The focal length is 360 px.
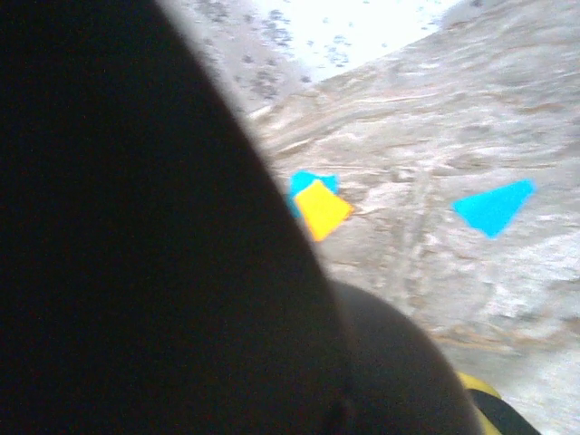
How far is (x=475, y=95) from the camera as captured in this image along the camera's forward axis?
37.8cm

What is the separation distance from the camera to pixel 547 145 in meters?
0.314

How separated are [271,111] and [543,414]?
18.27 inches

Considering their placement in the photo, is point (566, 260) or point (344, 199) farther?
point (344, 199)

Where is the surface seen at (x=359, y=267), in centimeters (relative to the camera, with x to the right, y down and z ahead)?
(6.5, 4.8, 33.8)

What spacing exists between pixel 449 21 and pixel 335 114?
0.186m

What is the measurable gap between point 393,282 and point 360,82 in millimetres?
290

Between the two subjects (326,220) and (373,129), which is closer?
(326,220)

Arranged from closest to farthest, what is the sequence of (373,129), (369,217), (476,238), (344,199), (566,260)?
1. (566,260)
2. (476,238)
3. (369,217)
4. (344,199)
5. (373,129)

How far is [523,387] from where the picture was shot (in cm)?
23.7

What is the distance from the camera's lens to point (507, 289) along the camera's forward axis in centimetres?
27.1

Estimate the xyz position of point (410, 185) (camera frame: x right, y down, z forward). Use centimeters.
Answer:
(12.1, -3.3, 35.9)

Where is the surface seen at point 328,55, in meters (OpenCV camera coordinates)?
(0.051, -0.223, 0.484)

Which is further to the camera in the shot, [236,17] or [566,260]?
[236,17]

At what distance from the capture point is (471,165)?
13.33 inches

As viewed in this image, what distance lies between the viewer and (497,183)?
0.317 m

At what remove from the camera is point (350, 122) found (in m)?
0.445

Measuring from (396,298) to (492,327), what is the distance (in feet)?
0.245

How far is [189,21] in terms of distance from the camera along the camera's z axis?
1.458 ft

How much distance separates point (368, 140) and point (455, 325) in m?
0.229

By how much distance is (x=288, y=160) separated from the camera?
0.462 m

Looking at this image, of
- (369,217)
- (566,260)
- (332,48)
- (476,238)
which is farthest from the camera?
(332,48)

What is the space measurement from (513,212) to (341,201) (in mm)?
162
